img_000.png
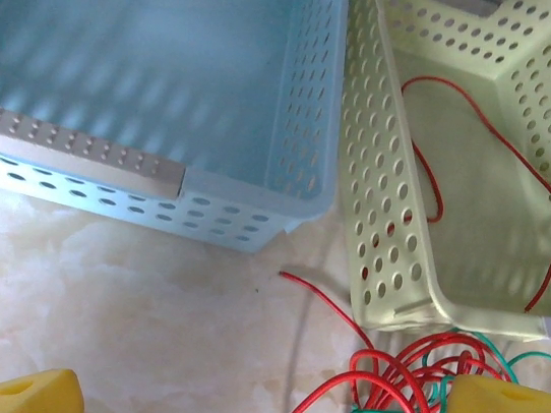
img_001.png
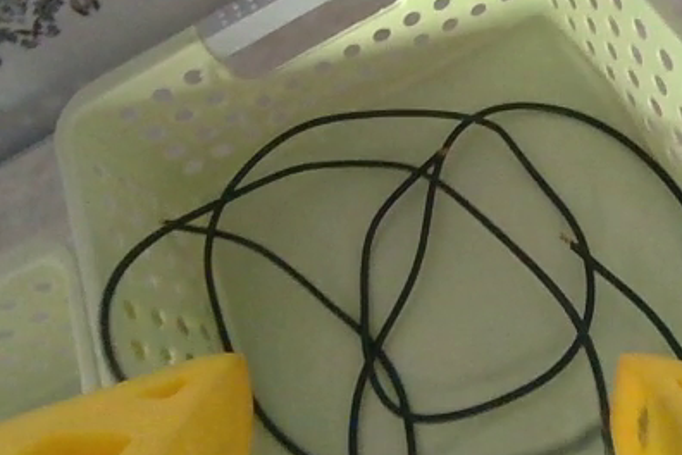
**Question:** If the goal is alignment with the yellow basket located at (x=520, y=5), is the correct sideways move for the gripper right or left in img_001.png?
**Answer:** right

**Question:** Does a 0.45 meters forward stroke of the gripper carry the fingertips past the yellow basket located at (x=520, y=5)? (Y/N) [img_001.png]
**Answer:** Y.

